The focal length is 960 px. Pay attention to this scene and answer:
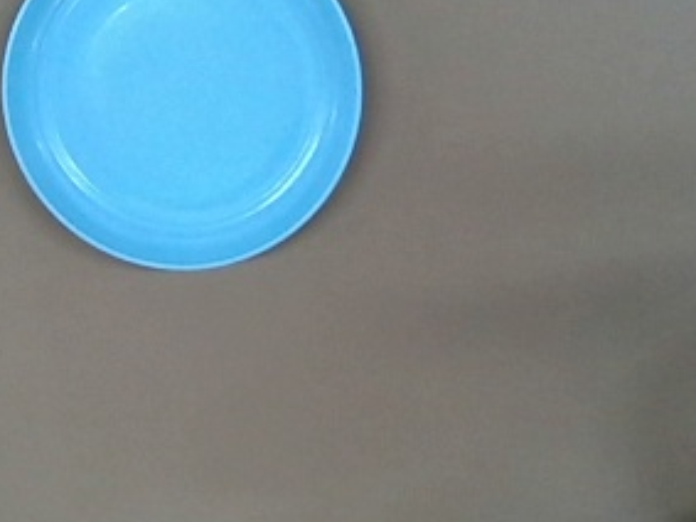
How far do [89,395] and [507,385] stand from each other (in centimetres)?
26.2

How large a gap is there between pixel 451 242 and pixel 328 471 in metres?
0.167

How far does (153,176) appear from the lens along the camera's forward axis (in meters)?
0.545

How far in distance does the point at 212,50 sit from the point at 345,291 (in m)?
0.166

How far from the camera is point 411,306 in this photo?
595 millimetres

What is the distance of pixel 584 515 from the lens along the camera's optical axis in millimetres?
651

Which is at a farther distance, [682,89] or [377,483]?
[377,483]

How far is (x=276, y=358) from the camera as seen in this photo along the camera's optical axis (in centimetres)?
59.3

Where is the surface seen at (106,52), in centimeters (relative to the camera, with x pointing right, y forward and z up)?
(-13.6, 52.3, 11.8)

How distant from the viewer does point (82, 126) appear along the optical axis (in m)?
0.531

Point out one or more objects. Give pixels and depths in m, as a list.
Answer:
- blue plate (183, 92): 0.534 m

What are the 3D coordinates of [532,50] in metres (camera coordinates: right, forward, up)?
(0.105, 0.560, 0.122)

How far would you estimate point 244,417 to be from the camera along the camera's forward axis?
1.974 feet

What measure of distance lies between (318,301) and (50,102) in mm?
199

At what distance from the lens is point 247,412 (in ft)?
1.971

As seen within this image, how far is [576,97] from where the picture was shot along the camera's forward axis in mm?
571

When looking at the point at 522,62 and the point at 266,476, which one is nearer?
the point at 522,62

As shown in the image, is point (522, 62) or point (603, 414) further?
point (603, 414)
